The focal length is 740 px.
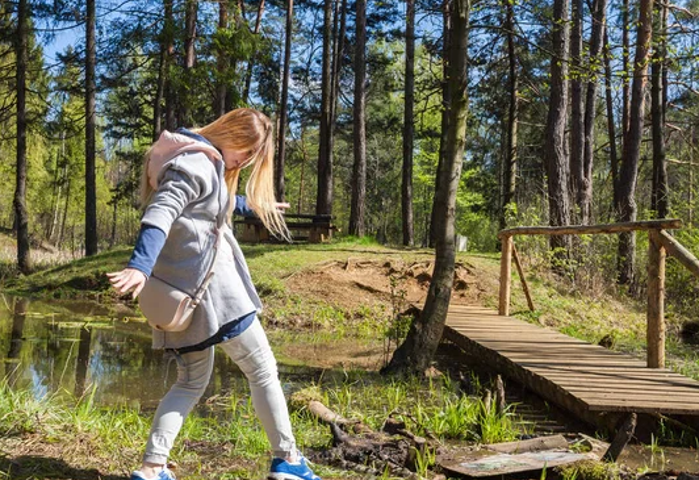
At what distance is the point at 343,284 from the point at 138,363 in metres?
6.05

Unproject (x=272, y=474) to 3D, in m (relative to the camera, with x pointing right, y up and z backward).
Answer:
(-0.35, -1.08, -3.40)

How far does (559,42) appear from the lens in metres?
13.6

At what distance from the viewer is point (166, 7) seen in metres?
18.8

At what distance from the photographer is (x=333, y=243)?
1733 cm

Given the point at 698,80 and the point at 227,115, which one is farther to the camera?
the point at 698,80

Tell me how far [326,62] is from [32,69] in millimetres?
8967

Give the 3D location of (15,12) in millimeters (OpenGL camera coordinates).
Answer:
(-9100, 6186, -20110)

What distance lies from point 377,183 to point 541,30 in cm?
1930

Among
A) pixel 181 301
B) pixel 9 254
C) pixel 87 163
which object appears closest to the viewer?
pixel 181 301

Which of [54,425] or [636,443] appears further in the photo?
[636,443]

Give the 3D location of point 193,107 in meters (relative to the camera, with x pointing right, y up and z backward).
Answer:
(-4.09, 3.48, -19.39)

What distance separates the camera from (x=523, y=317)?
11892mm

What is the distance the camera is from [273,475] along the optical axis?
3.39 metres

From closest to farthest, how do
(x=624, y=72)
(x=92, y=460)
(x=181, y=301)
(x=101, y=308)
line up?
(x=181, y=301)
(x=92, y=460)
(x=624, y=72)
(x=101, y=308)

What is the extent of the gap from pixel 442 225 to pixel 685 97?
22309mm

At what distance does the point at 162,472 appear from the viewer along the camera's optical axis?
3.27 meters

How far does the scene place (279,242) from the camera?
765 inches

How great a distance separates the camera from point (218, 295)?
10.7 ft

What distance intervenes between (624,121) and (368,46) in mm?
15811

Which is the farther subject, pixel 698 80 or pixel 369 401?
pixel 698 80

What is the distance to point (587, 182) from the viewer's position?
16.6 meters

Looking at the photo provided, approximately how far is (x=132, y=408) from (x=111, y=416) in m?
1.02
